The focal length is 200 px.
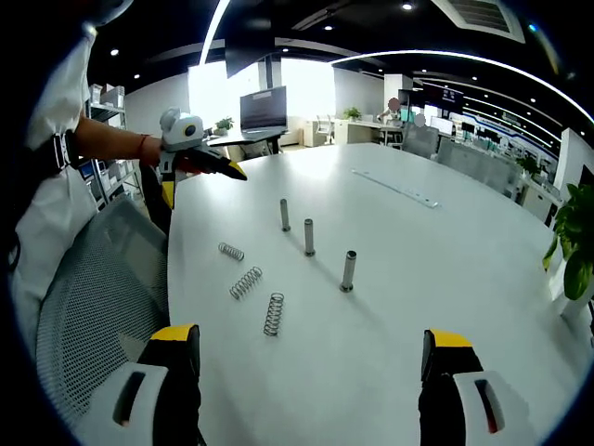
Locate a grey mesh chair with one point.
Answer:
[93,307]

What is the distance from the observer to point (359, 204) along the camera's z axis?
1.412ft

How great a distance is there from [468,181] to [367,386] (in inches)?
35.81

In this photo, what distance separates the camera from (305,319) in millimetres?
211

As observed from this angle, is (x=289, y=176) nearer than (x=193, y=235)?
No

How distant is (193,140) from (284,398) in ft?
1.333

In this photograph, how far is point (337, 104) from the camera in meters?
4.372

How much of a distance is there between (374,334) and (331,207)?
0.290 meters

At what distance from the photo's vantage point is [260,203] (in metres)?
0.452

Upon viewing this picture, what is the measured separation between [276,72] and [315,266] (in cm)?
493.6

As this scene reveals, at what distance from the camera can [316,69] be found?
11.922 feet

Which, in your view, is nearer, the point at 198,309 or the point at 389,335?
the point at 389,335

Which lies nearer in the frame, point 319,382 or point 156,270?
point 319,382

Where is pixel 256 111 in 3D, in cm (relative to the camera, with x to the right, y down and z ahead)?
(-27.4, -70.6, 91.2)

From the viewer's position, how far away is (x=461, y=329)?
17.0 centimetres

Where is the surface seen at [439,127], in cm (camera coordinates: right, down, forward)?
(191.4, -157.3, 201.7)

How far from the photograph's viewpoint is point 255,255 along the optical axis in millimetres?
304

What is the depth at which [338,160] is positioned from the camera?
0.756 m
